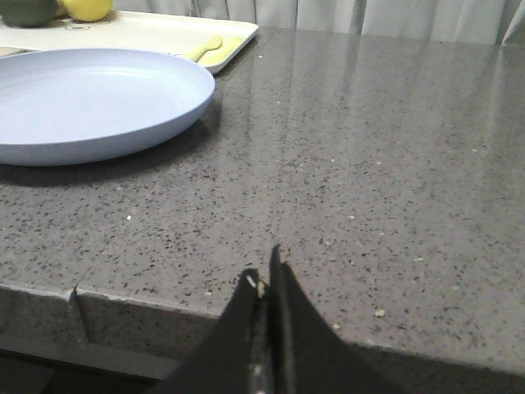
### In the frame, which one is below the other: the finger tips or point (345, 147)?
the finger tips

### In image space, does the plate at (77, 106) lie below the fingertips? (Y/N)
N

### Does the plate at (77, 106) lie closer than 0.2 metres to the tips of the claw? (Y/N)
N

